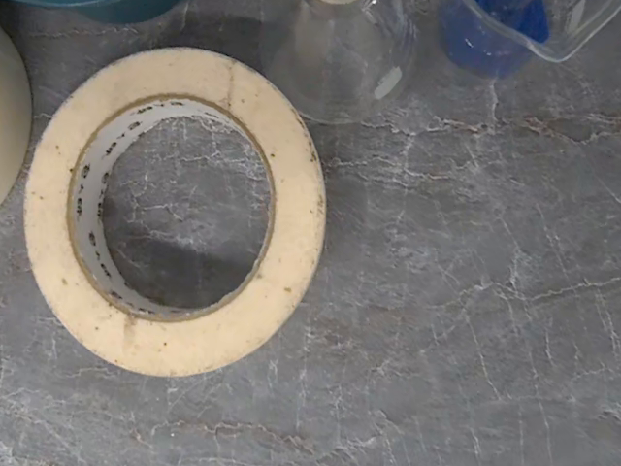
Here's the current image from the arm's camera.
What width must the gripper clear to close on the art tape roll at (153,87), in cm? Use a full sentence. Side to side, the width of the art tape roll at (153,87) is about 11.6 centimeters.
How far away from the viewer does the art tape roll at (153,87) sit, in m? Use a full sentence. Relative to the camera, the art tape roll at (153,87) sits at a depth of 0.259 meters.
